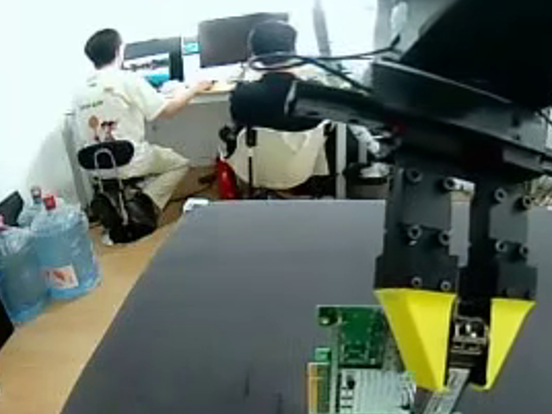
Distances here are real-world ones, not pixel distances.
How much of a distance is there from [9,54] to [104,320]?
1.645 meters

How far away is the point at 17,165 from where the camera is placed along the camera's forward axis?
2208 mm

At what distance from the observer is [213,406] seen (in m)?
0.354

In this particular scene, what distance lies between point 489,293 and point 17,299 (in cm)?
207.2

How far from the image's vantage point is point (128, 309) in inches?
19.80

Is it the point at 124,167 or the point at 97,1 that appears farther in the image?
the point at 97,1

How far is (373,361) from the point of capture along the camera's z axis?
22.9 cm

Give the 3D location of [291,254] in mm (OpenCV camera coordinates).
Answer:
(21, 65, 590)

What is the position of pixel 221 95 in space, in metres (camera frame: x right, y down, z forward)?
(-0.327, -0.663, 2.492)

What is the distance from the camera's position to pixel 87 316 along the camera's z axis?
175.6 cm

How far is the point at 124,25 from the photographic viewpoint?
2.985 meters

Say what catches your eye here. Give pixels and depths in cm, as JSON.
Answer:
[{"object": "module", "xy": [470, 349], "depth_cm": 14.3}]

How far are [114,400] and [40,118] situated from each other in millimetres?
2513

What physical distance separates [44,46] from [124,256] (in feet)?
4.831

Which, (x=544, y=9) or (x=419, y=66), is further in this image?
(x=419, y=66)

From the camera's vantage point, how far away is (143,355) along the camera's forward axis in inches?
16.69

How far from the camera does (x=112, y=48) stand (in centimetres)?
214.3

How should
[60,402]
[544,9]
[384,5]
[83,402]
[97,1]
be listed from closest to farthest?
1. [544,9]
2. [384,5]
3. [83,402]
4. [60,402]
5. [97,1]
